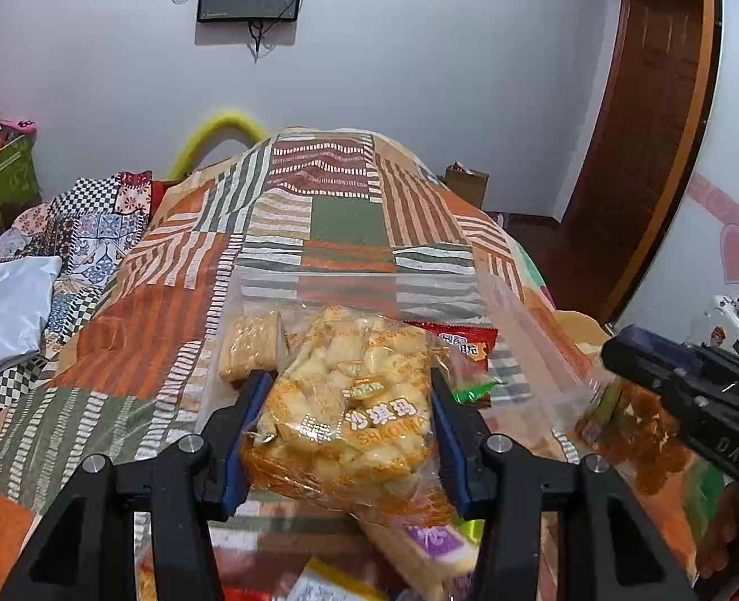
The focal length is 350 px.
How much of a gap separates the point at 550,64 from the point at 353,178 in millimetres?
1809

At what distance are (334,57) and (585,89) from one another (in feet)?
5.362

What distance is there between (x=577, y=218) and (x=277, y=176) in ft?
7.172

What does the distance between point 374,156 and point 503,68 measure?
139.9 centimetres

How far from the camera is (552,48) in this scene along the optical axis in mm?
1373

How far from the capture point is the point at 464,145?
66.18 inches

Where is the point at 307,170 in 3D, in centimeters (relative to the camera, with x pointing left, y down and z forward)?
(10.2, -21.8, 54.5)

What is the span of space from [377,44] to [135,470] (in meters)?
1.637

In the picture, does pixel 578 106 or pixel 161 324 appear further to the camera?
pixel 578 106

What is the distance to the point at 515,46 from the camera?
1.340 m

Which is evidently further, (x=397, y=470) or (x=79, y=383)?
(x=79, y=383)

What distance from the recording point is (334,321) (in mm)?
128

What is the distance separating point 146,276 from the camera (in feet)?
1.185

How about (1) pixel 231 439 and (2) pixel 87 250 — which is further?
(2) pixel 87 250

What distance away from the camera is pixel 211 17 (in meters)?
0.875

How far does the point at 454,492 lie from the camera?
7.2 cm

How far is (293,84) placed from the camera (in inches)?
48.90

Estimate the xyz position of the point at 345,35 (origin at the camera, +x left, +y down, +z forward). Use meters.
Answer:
(0.085, -1.121, 1.147)

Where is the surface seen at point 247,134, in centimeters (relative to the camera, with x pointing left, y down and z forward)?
(51.8, -71.8, 130.3)

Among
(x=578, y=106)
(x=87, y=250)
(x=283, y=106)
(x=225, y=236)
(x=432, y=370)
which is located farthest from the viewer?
(x=578, y=106)

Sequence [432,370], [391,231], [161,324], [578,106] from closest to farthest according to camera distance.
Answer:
[432,370], [161,324], [391,231], [578,106]

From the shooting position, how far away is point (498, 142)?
1723mm

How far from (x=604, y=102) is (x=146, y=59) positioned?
8.312ft
